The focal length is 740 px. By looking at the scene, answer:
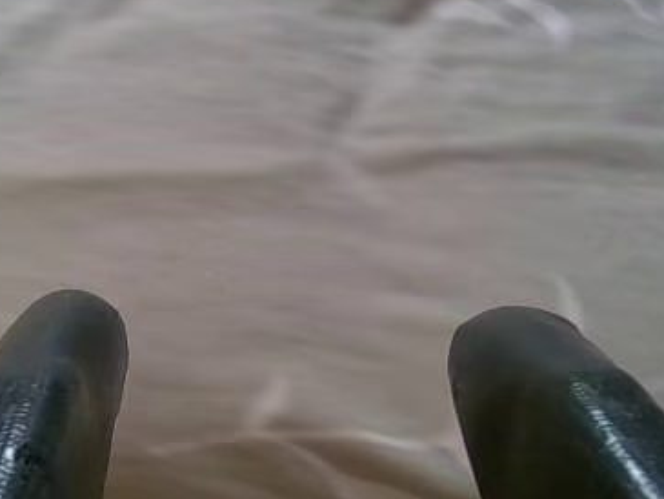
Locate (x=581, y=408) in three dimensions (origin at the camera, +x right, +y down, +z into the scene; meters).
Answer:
(0.024, 0.016, 0.073)

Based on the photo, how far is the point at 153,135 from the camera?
301 mm

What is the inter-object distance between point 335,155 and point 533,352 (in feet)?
0.737

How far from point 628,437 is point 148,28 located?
0.306 metres

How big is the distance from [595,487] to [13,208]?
0.260 metres

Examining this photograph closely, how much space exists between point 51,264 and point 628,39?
0.266 meters

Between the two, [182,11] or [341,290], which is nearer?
[341,290]

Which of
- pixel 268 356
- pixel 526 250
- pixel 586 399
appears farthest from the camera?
pixel 526 250

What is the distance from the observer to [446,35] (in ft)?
1.116

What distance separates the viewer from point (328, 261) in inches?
10.96

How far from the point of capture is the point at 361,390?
0.833 feet

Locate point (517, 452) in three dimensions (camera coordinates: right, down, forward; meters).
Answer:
(0.021, 0.023, 0.085)

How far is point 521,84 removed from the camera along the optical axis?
328mm

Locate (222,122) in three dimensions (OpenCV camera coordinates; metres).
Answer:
(-0.046, -0.052, 0.307)

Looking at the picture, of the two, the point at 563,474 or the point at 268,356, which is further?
the point at 268,356

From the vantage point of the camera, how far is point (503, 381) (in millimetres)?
89

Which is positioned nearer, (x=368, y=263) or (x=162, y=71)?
(x=368, y=263)

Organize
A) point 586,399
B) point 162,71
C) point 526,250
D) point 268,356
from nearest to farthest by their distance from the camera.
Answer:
point 586,399, point 268,356, point 526,250, point 162,71

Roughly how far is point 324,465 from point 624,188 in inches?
6.32

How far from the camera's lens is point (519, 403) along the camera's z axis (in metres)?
0.084

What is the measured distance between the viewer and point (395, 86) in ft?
1.066

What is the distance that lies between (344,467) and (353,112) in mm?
149

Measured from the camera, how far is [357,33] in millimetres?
338
